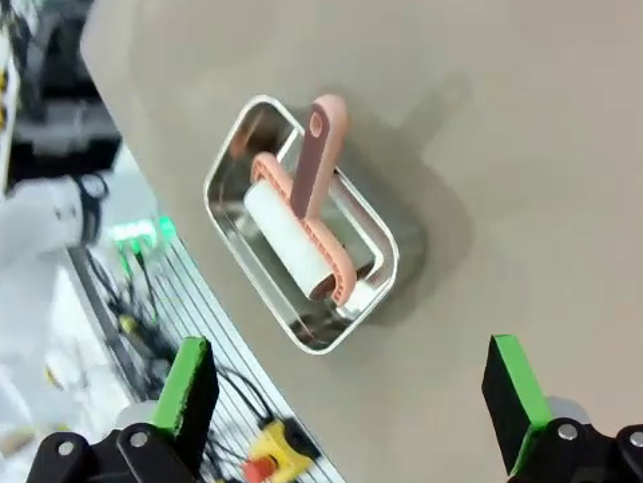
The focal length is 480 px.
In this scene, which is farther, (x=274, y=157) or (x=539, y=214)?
(x=274, y=157)

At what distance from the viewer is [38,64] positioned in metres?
1.518

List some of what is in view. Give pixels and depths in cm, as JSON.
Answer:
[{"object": "white roll", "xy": [289, 246], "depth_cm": 37.5}]

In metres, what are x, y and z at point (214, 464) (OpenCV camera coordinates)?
(-0.209, 0.425, 0.844)

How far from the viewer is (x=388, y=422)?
1.279 ft

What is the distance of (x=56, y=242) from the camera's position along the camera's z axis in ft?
2.311

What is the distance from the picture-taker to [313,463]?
673mm

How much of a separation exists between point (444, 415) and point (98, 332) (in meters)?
0.910

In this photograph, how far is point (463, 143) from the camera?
31.7cm

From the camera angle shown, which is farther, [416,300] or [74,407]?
[74,407]

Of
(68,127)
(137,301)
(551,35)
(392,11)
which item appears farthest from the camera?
(68,127)

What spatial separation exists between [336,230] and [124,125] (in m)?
0.390

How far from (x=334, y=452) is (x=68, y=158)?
1.945 metres

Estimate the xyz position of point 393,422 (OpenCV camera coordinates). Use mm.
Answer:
(59, 152, 386)

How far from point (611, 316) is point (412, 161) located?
0.177 metres

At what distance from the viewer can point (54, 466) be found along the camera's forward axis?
0.083 metres

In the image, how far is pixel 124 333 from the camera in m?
0.921

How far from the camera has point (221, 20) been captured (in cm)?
46.7
